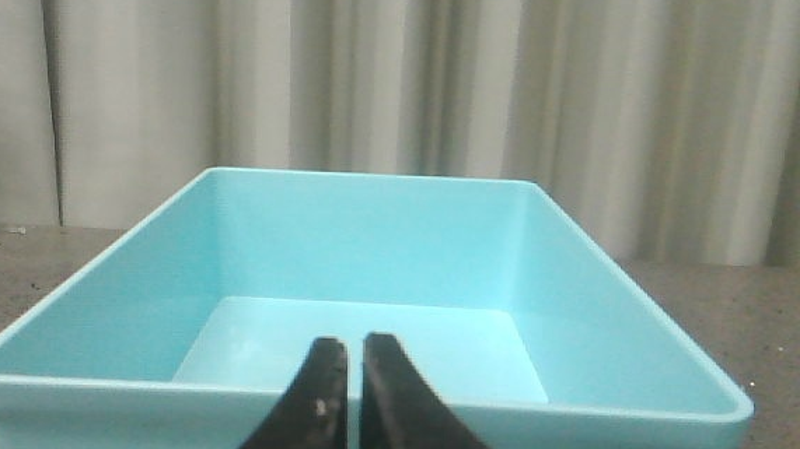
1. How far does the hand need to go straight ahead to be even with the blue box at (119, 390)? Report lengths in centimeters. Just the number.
7.9
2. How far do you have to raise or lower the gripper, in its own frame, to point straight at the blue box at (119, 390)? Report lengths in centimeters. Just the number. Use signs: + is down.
+4.7
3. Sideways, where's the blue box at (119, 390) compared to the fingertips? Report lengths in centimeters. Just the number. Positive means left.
+6.8
